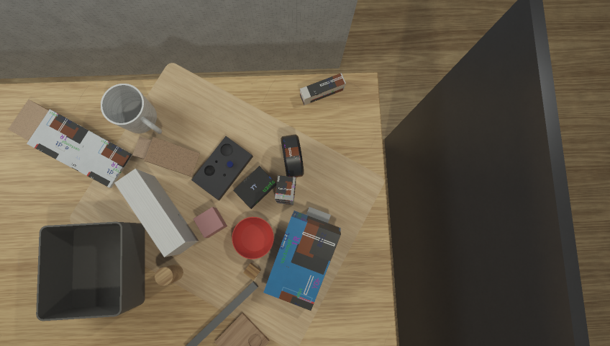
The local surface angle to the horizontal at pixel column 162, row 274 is 0 deg.
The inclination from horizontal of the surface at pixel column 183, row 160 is 19 deg.
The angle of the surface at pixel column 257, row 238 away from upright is 90 deg.
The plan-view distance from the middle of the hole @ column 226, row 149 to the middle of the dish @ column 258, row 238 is 18.7 centimeters.
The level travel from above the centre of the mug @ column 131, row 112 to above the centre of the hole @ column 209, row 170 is 19.3 centimeters.
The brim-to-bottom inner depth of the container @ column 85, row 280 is 10.6 centimeters.
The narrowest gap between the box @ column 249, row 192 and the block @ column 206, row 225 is 5.0 centimeters.
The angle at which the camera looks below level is 82 deg.
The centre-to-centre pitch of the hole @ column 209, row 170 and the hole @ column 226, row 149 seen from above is 5.5 centimeters.
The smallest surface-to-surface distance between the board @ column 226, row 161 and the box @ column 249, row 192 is 1.5 centimeters.
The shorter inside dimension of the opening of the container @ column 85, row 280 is 13.8 centimeters.
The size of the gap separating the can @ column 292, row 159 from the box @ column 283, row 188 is 0.5 centimeters.
